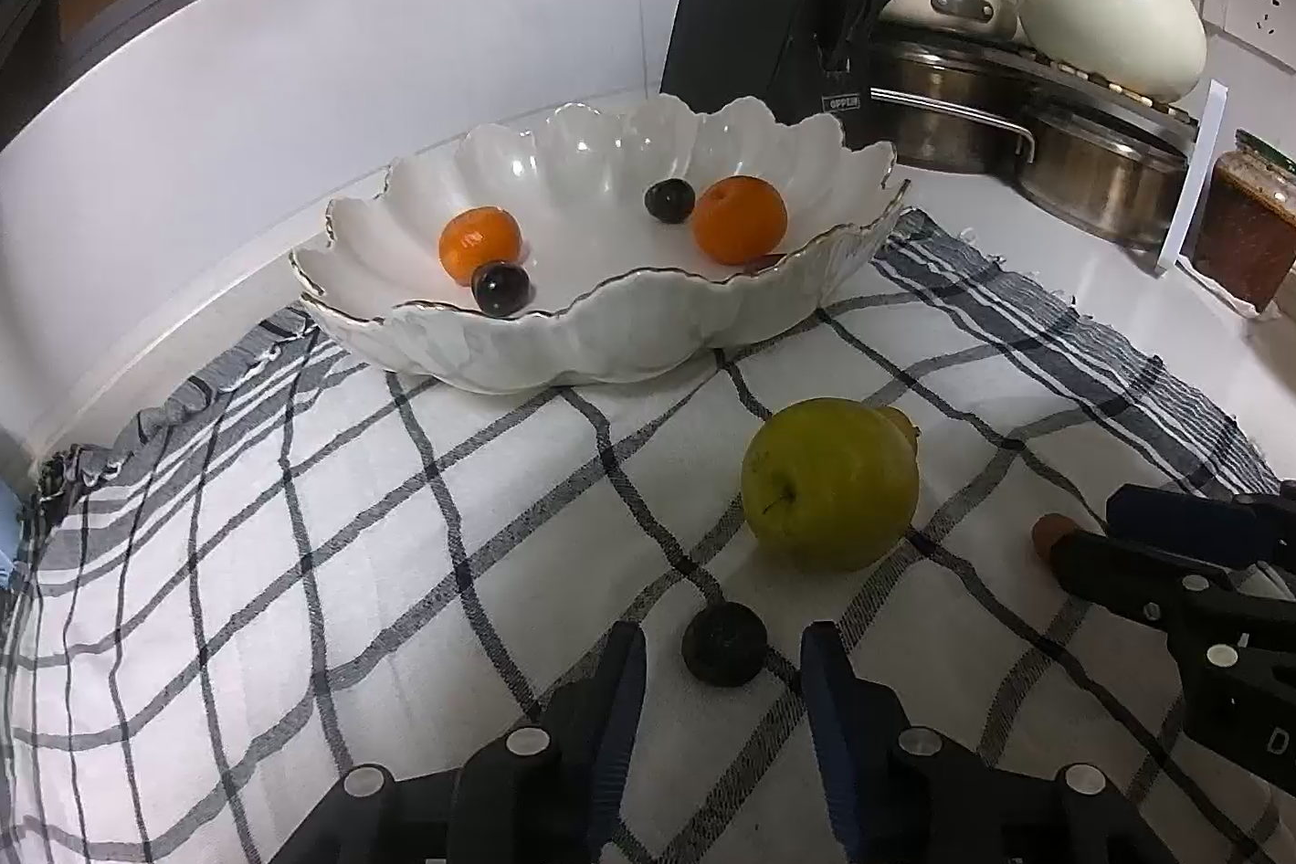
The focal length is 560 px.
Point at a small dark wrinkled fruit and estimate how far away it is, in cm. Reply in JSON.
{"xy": [722, 643], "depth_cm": 13.6}
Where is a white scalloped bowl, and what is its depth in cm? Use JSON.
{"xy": [584, 349], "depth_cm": 15.7}
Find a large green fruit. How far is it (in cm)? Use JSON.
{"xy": [830, 483], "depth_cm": 13.4}
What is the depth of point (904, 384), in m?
0.21
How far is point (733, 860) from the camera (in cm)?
11.0
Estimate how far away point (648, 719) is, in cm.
13.4
